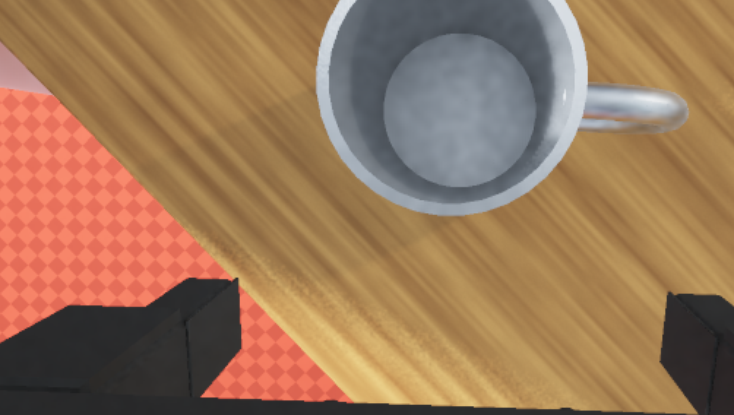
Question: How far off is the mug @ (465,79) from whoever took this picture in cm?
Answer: 22.3

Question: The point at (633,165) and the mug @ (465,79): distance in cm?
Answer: 7.5

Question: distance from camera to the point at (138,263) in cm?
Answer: 114.5

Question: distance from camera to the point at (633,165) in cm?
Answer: 21.7

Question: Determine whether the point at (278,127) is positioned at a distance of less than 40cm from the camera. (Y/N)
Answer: Y

